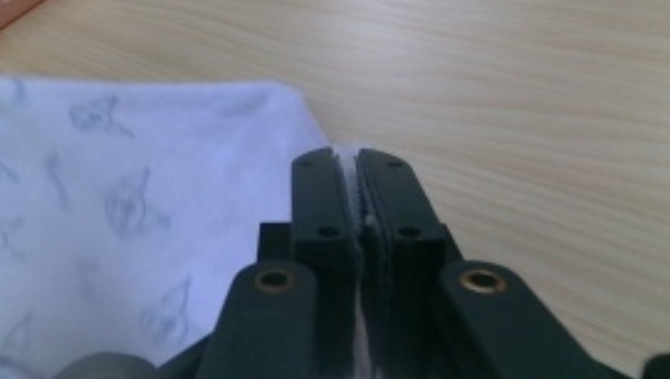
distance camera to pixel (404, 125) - 26 cm
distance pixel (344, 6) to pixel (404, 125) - 12 cm
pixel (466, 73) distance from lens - 28 cm
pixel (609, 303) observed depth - 19 cm
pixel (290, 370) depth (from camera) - 6 cm
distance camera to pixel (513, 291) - 7 cm
